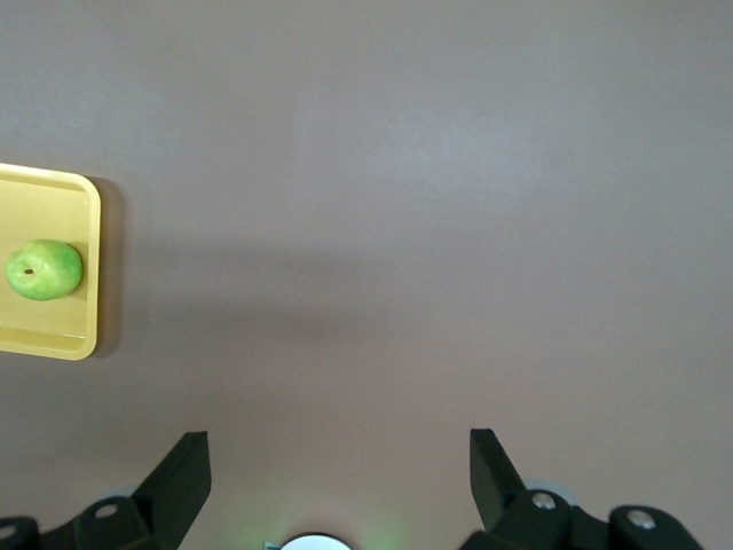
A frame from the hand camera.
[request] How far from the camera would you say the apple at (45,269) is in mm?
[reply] 567 mm
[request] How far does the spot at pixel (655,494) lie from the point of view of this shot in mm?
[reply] 674 mm
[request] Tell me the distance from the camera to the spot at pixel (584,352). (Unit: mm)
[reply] 636 mm
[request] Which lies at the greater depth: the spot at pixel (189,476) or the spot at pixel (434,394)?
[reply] the spot at pixel (434,394)
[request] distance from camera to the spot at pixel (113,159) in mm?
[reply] 605 mm
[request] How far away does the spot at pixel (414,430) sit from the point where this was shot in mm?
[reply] 665 mm
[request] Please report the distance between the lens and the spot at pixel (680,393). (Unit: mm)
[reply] 643 mm
